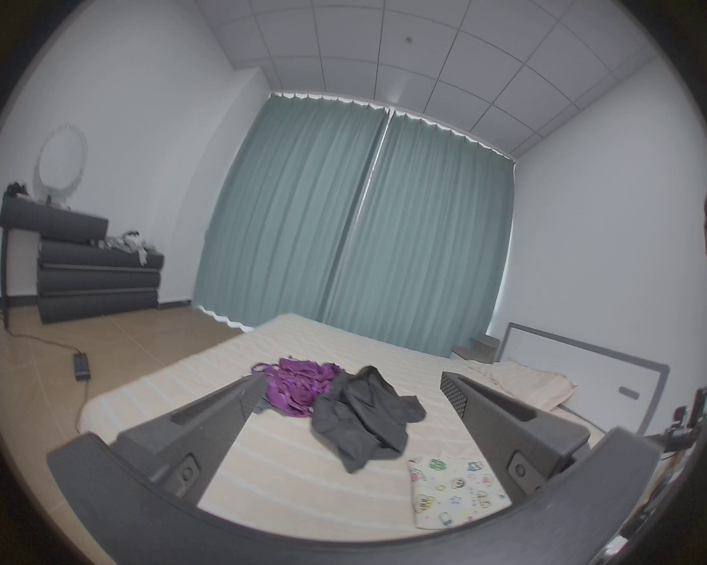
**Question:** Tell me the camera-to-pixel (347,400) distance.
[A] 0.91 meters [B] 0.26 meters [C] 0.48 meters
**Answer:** [C]

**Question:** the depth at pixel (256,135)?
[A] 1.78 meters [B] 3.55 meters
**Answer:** [A]

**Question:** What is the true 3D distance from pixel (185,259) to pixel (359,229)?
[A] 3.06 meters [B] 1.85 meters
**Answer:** [B]

